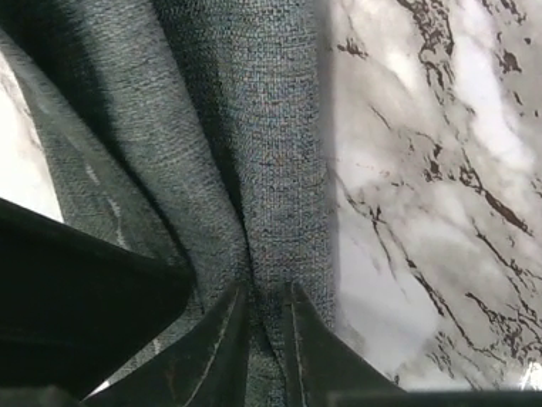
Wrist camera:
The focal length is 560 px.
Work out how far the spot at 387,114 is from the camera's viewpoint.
13.4 centimetres.
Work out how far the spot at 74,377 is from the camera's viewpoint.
13.1 centimetres.
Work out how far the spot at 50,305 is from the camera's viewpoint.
12.2 centimetres.
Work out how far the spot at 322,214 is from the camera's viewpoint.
14.7 centimetres.
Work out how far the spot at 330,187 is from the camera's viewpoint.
14.7 centimetres.
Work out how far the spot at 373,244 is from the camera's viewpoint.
14.5 centimetres.
